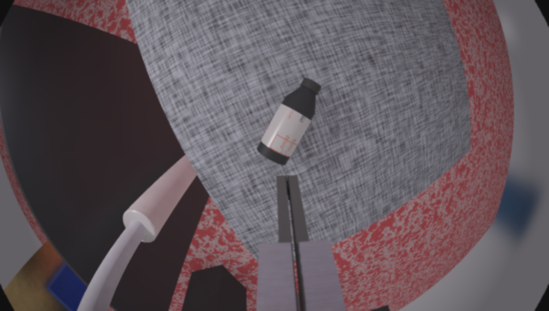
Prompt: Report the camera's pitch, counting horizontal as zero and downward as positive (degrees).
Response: 72°

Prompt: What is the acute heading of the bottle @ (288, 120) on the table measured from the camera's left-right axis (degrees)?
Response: 61°

